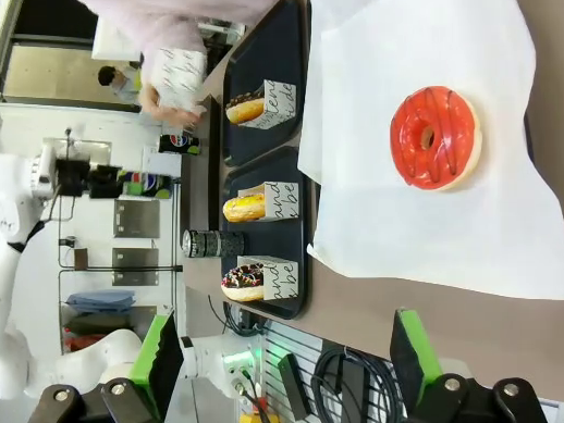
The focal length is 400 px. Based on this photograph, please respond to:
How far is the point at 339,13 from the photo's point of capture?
0.456 metres

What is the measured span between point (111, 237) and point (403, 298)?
3455 millimetres

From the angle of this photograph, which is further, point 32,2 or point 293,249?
point 32,2

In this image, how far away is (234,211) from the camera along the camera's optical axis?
1.936 feet

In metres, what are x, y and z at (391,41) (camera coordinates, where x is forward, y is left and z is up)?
(0.382, -0.116, 0.178)

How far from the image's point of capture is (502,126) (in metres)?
0.266

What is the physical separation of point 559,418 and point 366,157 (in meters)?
0.341

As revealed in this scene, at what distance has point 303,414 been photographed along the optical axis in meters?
0.755

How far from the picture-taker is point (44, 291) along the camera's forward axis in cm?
314.1

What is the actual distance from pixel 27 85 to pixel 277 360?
372.3 centimetres

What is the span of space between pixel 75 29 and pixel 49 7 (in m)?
0.436

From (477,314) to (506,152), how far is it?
136 millimetres

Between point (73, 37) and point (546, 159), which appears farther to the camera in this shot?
point (73, 37)

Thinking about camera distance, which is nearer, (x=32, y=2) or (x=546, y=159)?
(x=546, y=159)

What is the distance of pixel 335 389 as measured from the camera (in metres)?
0.667

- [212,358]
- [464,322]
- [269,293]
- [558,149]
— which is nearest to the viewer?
[558,149]

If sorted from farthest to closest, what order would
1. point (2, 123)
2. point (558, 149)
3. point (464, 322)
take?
1. point (2, 123)
2. point (464, 322)
3. point (558, 149)

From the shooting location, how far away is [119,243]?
342.4 centimetres

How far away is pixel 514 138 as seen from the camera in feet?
0.836

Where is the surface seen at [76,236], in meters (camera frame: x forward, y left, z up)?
(3.273, 1.858, -0.228)

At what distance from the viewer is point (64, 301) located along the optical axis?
125.94 inches

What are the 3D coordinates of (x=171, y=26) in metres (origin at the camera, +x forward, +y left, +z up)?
(0.684, 0.209, 0.355)

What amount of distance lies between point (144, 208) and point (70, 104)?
125.7 cm
